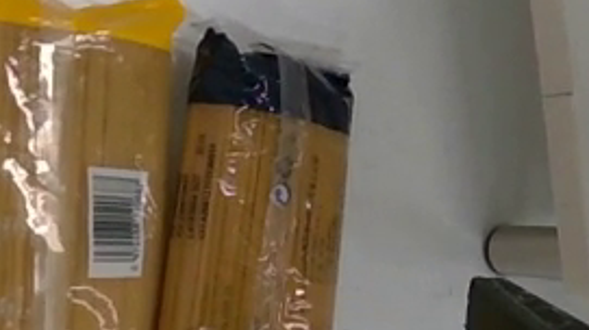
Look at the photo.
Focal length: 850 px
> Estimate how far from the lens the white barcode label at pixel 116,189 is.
11.6 in
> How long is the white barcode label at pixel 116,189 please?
1.5 in
